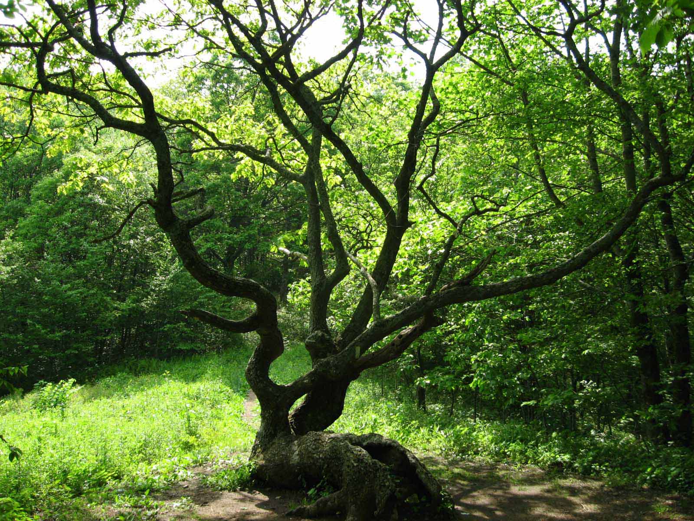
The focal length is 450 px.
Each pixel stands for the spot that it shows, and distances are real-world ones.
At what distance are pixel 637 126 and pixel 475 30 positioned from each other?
2837 mm

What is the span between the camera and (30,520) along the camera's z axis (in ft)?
13.4

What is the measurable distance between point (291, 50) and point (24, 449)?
7.95 metres

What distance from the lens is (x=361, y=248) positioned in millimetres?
9695

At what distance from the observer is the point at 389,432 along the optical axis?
31.3ft

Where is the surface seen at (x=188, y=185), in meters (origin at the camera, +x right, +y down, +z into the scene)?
(-9.88, -4.68, 27.94)

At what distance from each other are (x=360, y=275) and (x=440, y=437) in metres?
5.19

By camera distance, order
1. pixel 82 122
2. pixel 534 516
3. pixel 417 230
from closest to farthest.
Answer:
1. pixel 534 516
2. pixel 82 122
3. pixel 417 230

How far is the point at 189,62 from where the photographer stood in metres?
8.18

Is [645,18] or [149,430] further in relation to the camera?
[149,430]

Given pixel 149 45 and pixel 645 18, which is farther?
pixel 149 45

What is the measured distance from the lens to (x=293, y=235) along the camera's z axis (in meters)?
9.16

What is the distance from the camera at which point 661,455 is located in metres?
6.78

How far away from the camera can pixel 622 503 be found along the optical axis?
5809 millimetres

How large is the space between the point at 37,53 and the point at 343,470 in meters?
6.47

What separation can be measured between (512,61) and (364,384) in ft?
40.1

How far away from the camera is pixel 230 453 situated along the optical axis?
7762 mm

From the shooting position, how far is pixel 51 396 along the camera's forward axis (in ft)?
38.1

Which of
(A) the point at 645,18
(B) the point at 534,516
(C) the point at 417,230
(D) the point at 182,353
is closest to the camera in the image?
(A) the point at 645,18

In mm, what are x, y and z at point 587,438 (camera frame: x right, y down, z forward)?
(4375, 3245, 8148)

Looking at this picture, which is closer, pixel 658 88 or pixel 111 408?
pixel 658 88

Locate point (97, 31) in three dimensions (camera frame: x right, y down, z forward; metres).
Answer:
(-2.99, -2.73, 5.35)

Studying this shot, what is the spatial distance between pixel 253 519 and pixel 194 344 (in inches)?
716
